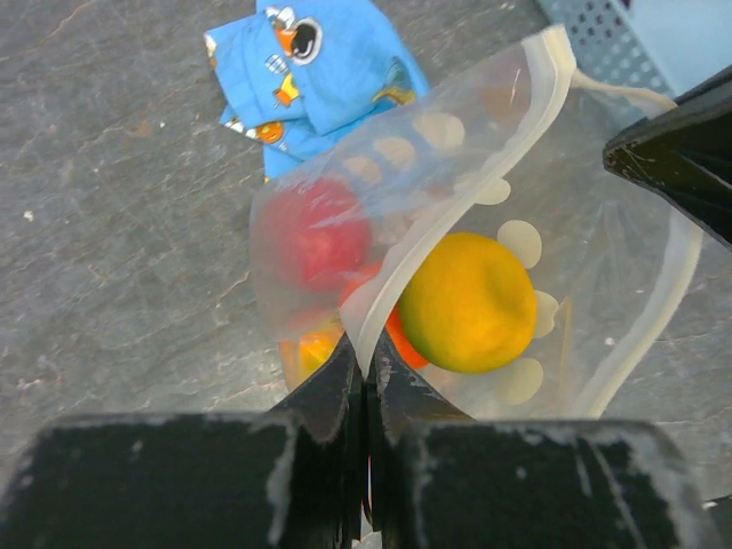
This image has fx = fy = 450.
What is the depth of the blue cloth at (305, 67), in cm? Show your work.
Real size ≈ 17.2 cm
Edges: (221, 114), (388, 21)
Size in the image = √((388 - 221)² + (114 - 21)²) = 191 px
Distance = focal length × real size / size in the image = 450 × 17.2 / 191 = 40.5 cm
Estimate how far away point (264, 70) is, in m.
0.394
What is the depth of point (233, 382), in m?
0.384
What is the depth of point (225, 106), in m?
0.414
